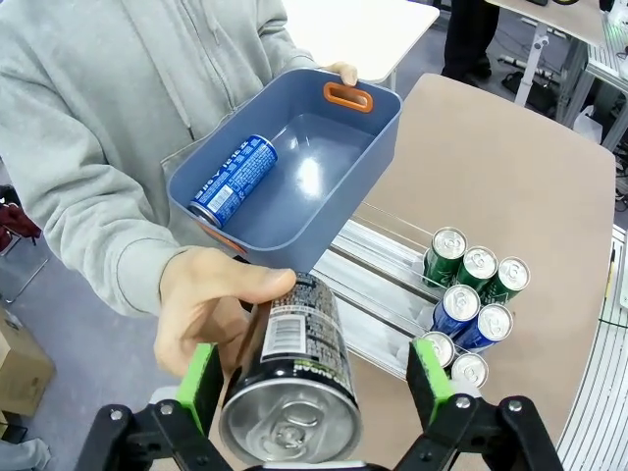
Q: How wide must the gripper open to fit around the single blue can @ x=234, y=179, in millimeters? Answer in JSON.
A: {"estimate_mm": 52}
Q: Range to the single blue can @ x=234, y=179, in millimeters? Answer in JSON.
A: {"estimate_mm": 439}
